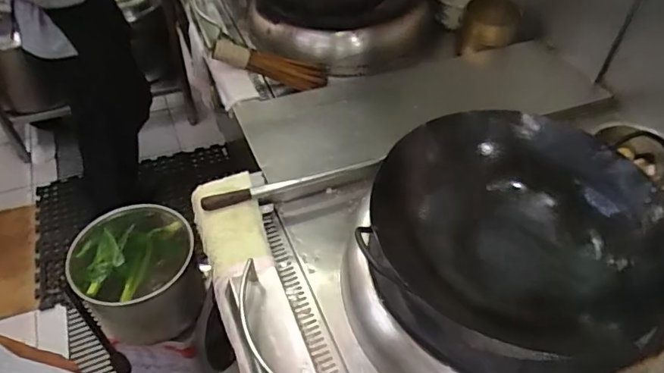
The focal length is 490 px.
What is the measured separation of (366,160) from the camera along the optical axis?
38.59 inches

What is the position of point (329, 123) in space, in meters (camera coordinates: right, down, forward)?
(-0.006, -0.132, 1.025)

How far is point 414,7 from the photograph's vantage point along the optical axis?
4.306ft

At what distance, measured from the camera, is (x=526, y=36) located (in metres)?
1.299

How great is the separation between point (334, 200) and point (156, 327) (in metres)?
0.529

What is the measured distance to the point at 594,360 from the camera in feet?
2.144

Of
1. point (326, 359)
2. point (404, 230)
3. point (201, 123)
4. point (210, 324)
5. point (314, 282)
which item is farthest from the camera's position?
point (201, 123)

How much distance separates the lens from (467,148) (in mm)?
831

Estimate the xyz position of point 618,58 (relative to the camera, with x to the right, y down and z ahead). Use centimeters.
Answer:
(69.7, -31.1, 119.4)

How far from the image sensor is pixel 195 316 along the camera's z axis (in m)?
1.167

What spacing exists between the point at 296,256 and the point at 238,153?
1.161 meters

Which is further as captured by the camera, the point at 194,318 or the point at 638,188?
the point at 194,318

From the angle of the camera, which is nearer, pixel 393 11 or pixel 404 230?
pixel 404 230

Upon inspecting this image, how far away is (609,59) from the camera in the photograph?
119.7 cm

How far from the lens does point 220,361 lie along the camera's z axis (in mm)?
1215

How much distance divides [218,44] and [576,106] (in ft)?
2.767

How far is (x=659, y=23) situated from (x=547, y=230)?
65.9 centimetres

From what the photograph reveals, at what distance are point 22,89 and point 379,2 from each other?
128.4 centimetres

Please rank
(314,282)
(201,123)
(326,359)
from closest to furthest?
(326,359), (314,282), (201,123)

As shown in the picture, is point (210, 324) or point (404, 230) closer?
point (404, 230)

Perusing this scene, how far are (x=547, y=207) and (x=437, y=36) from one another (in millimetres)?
718

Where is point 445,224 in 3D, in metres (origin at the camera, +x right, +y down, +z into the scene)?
(0.174, 0.059, 0.751)

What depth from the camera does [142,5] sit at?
74.54 inches
